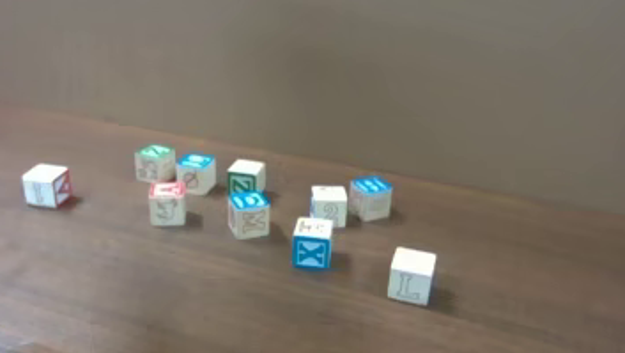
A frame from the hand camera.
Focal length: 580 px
[request] camera to the surface at (77, 139) distance pls
Use cm.
[reply] 69.0
[request] From this vantage point, how far off is the surface at (592, 80) (cm)?
[reply] 54.3
[request] Which one is more in the foreground, the surface at (229, 220) or the surface at (174, 4)?
[reply] surface at (229, 220)
[request] How far does the camera sit from the surface at (459, 117) (cm)?
[reply] 59.9
[request] I'm trying to tell which is farther from the camera, the surface at (98, 190) or the surface at (144, 78).
[reply] surface at (144, 78)
